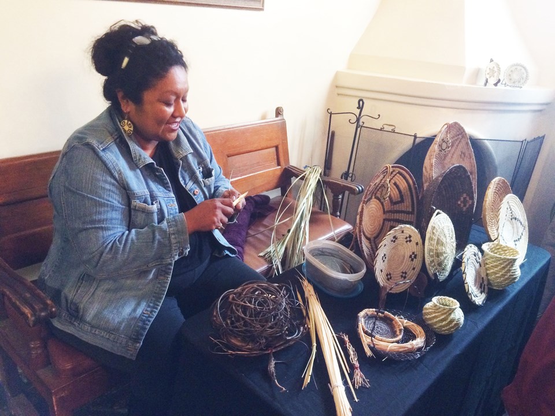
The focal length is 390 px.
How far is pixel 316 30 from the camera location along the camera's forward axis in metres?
2.25

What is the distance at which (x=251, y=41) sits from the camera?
77.0 inches

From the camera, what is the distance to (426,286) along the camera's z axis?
1192mm

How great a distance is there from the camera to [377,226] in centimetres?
137

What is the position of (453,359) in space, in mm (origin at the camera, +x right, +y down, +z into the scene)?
(444, 381, 984)

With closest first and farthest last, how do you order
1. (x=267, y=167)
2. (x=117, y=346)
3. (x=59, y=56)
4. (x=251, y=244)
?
1. (x=117, y=346)
2. (x=59, y=56)
3. (x=251, y=244)
4. (x=267, y=167)

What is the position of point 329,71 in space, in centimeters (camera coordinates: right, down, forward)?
(33, -86, 245)

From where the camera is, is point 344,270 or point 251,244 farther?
point 251,244

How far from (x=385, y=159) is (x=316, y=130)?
1.63 feet

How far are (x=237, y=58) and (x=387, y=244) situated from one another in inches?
48.9

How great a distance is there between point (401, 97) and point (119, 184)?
1799 millimetres

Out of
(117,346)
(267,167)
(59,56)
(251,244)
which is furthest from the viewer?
(267,167)

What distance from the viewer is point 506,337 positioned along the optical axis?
1398mm

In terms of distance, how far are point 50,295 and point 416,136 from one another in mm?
1963

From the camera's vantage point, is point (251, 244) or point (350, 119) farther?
point (350, 119)

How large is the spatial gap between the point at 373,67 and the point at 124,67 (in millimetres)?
1797

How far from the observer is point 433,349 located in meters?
1.00

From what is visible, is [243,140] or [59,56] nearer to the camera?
[59,56]

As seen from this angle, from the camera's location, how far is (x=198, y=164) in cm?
144

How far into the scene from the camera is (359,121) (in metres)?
2.40

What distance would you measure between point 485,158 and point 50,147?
227cm

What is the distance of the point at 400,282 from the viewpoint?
44.9 inches

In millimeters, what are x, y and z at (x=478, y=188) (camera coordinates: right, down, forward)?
(1255, -121, 2436)
